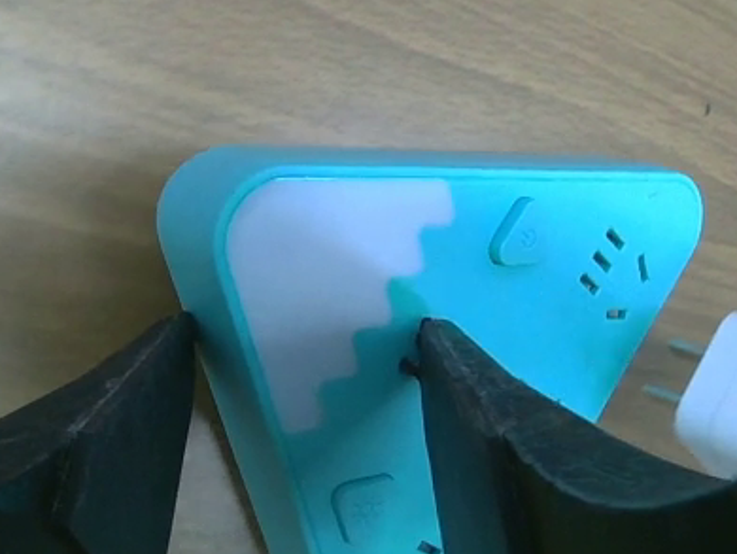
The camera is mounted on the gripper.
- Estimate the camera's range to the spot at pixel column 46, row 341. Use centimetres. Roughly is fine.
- About 16 cm
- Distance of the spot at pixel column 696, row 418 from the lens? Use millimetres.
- About 155 mm
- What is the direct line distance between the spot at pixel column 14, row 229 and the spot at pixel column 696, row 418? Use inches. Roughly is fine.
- About 6 in
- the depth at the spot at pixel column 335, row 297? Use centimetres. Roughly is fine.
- About 13 cm
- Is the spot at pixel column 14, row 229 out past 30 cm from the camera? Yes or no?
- No
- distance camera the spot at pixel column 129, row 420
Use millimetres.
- About 107 mm
